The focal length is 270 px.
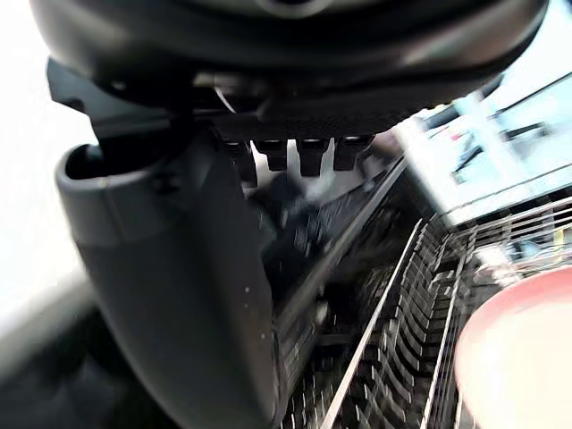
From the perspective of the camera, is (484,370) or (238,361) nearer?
(238,361)

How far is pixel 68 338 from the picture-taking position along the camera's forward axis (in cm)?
14.8

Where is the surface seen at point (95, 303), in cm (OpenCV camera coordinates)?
(-11.7, 4.9, 16.0)

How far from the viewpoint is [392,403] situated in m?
0.312

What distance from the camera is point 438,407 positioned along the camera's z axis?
0.334m

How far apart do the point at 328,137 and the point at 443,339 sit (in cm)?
43.3

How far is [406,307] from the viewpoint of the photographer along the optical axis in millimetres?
405

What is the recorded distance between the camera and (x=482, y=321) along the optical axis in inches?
11.88

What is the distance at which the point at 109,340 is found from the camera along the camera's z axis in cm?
16.3

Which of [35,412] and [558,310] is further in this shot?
[558,310]

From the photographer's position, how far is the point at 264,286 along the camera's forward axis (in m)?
0.085

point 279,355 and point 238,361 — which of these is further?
point 279,355

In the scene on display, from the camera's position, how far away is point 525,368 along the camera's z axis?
257mm

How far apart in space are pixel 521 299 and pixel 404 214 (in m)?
0.232

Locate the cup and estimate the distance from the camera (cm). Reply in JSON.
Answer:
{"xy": [519, 357], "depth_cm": 26.6}

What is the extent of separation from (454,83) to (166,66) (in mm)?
53

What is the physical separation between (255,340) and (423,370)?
14.77 inches

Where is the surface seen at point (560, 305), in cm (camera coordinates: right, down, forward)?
(27.5, 8.6, 27.4)
